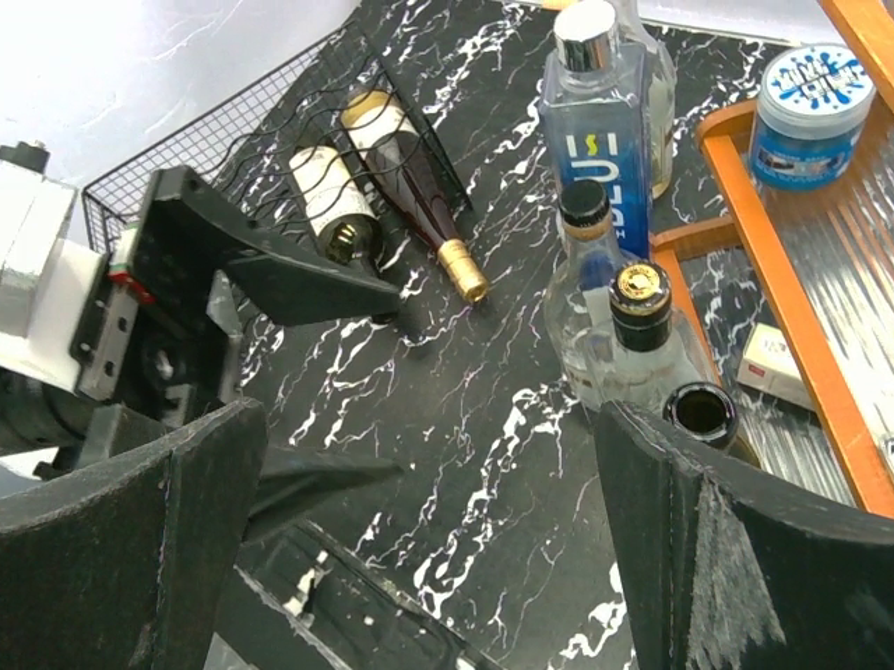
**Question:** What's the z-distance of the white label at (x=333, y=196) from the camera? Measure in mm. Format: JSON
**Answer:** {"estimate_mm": 647}

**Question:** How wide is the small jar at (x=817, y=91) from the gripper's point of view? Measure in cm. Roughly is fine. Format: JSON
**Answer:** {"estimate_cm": 6}

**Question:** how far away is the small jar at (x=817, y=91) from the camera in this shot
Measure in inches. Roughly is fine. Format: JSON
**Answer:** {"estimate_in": 14}

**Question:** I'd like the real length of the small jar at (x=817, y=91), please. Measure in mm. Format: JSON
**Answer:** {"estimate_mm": 90}

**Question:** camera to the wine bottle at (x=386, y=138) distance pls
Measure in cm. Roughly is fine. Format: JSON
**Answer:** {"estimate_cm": 67}

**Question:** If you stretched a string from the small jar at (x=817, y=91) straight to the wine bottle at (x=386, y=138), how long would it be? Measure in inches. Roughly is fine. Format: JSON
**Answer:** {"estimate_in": 17}

